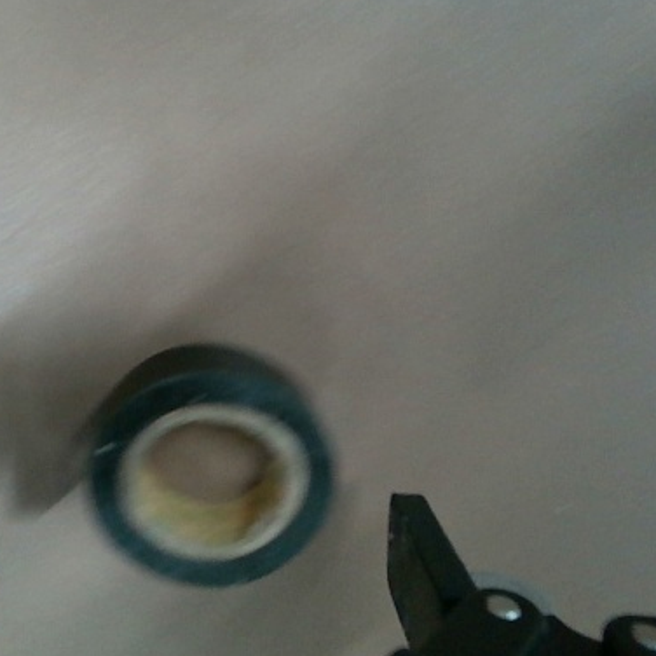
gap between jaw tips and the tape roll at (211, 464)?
2.0cm
